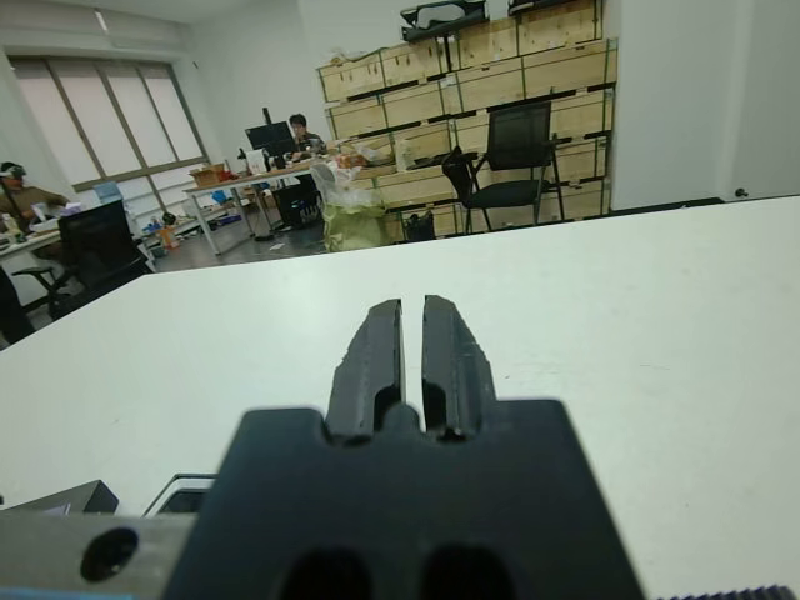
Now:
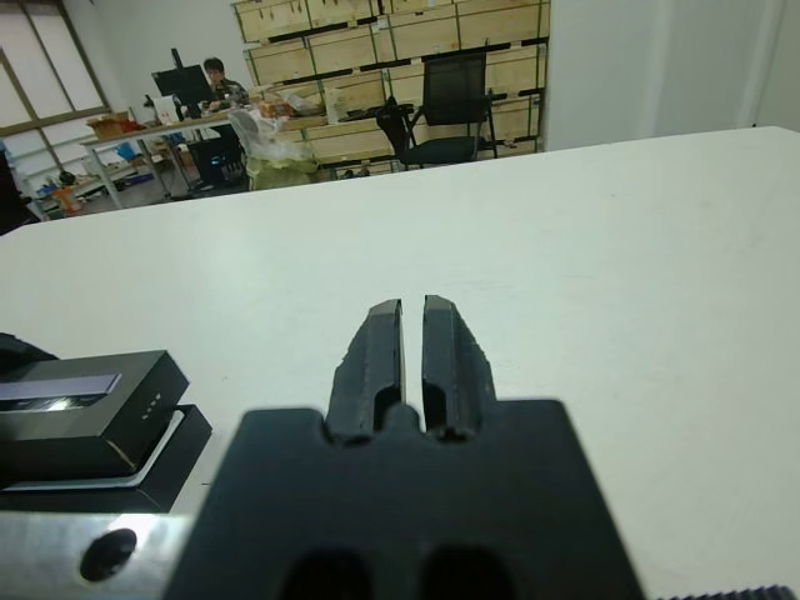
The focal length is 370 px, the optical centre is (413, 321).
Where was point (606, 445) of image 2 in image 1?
[669, 556]
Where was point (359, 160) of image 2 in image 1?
[424, 204]
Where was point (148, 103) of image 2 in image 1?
[241, 155]
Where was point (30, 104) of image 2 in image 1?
[141, 154]
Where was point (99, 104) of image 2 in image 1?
[199, 154]
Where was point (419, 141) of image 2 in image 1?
[482, 186]
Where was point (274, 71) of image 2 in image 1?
[351, 127]
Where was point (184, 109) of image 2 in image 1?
[271, 160]
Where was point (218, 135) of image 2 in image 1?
[298, 182]
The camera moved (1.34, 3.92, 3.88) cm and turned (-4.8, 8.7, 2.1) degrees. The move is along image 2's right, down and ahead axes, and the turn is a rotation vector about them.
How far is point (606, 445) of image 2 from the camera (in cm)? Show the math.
In image 1: (669, 556)
Lens distortion: small
Without the rotation = (669, 556) rotated by (4.8, -8.7, -2.1) degrees = (591, 490)
Disparity in y = 490 − 445 = 45 px
Pixels from centre = 490 − 321 = 169 px
Depth = (focal length × move down − pixels from centre × move ahead) ÷ disparity = (370 × 3.92 − 169 × 3.88) ÷ 45 = (1450.4 − 655.72) ÷ 45 = 794.68 ÷ 45 = 17.7 cm
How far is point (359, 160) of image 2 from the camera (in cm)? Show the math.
In image 1: (424, 204)
Lens distortion: small
Without the rotation = (424, 204) rotated by (4.8, -8.7, -2.1) degrees = (362, 168)
Disparity in y = 168 − 160 = 8 px, too small to triangulate
Depth by eye ≈ 262.3 cm
